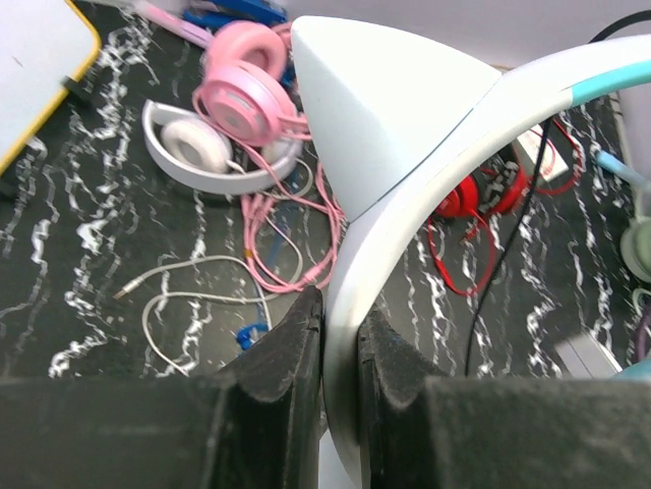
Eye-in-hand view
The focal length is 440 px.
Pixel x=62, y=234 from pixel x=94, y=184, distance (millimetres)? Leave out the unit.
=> 72
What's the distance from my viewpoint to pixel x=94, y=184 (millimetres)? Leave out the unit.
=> 556
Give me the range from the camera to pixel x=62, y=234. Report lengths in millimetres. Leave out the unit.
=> 529
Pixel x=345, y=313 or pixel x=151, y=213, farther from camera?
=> pixel x=151, y=213
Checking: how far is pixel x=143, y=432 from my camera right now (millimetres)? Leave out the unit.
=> 32
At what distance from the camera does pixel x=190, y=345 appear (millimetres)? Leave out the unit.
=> 521
